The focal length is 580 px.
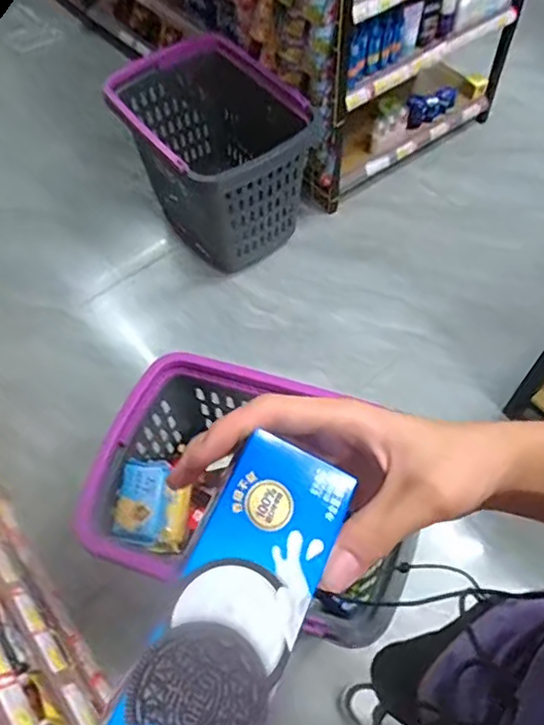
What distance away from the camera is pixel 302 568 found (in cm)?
24.6

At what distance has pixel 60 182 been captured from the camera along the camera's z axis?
224.0cm

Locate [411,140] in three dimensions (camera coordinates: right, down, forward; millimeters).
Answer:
(513, -816, 2133)

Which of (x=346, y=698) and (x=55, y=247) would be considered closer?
(x=346, y=698)

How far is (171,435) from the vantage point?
131.7cm

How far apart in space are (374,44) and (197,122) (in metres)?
0.642

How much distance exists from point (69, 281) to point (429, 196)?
1.327 m

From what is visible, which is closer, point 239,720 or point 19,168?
point 239,720

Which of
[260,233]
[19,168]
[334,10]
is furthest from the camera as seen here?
[19,168]

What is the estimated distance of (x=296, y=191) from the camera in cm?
176.3

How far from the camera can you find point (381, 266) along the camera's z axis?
1.993 meters

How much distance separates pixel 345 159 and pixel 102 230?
883 mm

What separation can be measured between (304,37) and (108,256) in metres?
0.945

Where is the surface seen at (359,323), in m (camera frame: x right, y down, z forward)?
(0.278, -0.123, 1.851)

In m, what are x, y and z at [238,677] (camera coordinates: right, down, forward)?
(-0.013, 0.122, 0.225)

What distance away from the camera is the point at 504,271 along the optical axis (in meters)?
2.001

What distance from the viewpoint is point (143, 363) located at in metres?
1.868

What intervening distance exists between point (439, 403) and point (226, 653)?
1584mm

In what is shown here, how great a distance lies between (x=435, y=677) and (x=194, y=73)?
1.852m

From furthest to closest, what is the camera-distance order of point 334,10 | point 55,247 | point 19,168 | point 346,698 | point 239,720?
point 19,168
point 55,247
point 334,10
point 346,698
point 239,720

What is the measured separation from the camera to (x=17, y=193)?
224.1cm

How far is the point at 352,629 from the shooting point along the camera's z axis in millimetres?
910

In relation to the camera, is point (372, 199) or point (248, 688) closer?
point (248, 688)
